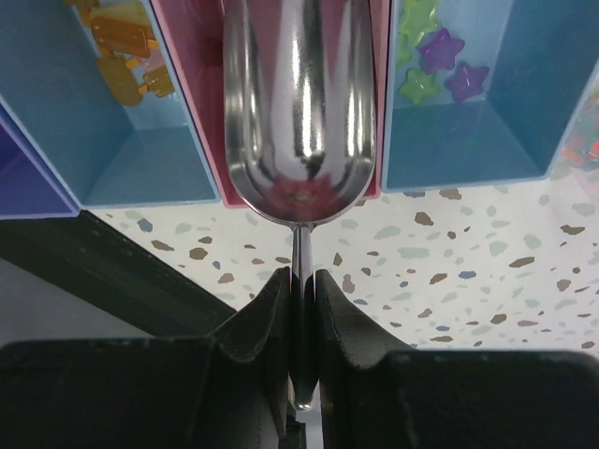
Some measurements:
**Question:** what is distance of the spot at pixel (483, 141) to the camera
Use centimetres.
**Answer:** Approximately 18.0 centimeters

**Question:** At what distance from the camera does the spot at pixel (292, 111) appear? Use centimetres.
**Answer:** Approximately 14.1 centimeters

**Question:** Need depth of the spot at pixel (314, 172) from the camera. Use centimetres.
**Answer:** Approximately 14.5 centimeters

**Question:** Estimate depth: the spot at pixel (449, 431). Use centimetres.
**Answer:** Approximately 3.1 centimeters

